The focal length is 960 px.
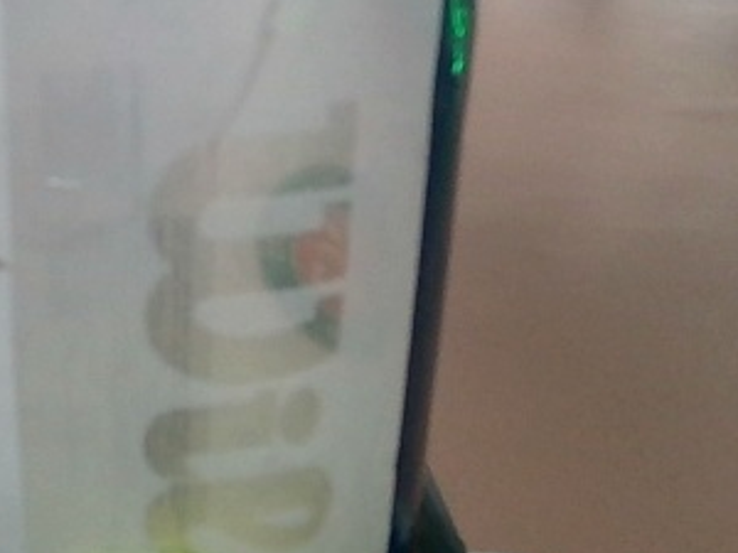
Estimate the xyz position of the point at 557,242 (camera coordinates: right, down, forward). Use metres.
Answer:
(0.087, -0.018, 0.471)

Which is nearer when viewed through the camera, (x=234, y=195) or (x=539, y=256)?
(x=234, y=195)

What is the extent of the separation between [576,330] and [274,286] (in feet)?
1.045

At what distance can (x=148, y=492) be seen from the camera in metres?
0.092

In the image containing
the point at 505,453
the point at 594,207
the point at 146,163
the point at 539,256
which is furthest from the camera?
the point at 594,207

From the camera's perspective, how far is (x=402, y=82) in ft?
0.285

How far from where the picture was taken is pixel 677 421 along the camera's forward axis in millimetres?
342

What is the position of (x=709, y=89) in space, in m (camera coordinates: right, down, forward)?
(0.258, -0.145, 0.766)

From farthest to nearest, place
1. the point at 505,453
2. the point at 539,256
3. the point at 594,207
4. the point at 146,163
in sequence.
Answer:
1. the point at 594,207
2. the point at 539,256
3. the point at 505,453
4. the point at 146,163

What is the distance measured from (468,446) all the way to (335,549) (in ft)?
0.712

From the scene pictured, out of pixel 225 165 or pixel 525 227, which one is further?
pixel 525 227

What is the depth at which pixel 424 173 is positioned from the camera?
93 mm

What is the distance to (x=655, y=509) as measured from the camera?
0.978 feet

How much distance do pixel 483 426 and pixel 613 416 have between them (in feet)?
0.150

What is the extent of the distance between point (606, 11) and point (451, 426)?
0.845 metres

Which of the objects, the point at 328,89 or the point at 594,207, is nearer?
the point at 328,89

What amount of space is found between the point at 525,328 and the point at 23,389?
12.50 inches

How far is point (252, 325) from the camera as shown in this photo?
0.089 metres

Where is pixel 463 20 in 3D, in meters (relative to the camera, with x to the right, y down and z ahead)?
(0.009, -0.024, 0.090)

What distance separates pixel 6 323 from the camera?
0.279 feet

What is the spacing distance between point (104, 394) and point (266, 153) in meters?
0.027

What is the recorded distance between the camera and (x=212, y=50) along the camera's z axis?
78mm

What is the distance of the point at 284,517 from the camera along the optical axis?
0.098 metres
